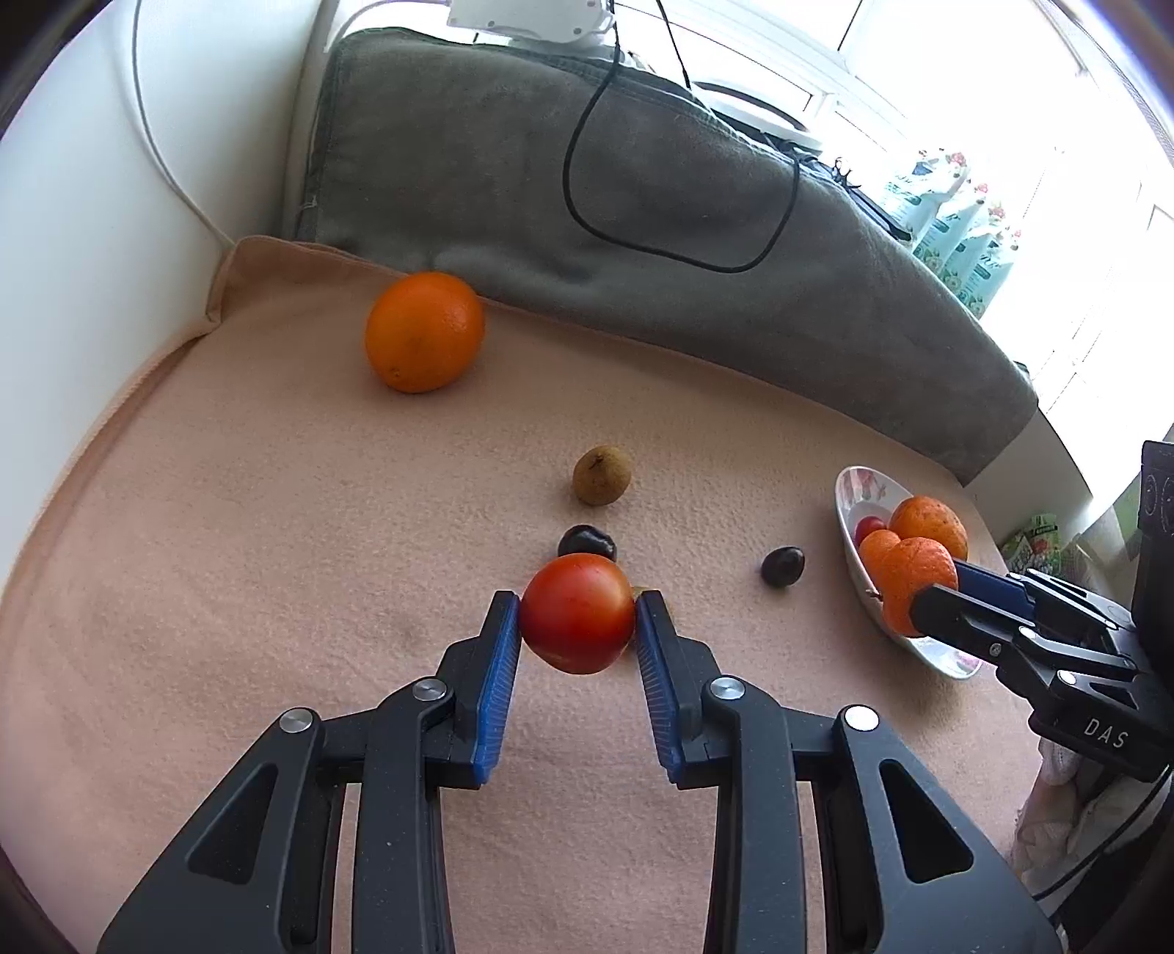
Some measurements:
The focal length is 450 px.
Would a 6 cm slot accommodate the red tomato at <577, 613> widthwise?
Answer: yep
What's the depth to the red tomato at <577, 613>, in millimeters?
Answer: Looks like 107 mm.
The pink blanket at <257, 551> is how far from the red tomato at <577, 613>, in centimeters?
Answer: They're about 12.9 cm apart.
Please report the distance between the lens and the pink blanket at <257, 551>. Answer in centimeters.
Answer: 14.1 cm from the camera.
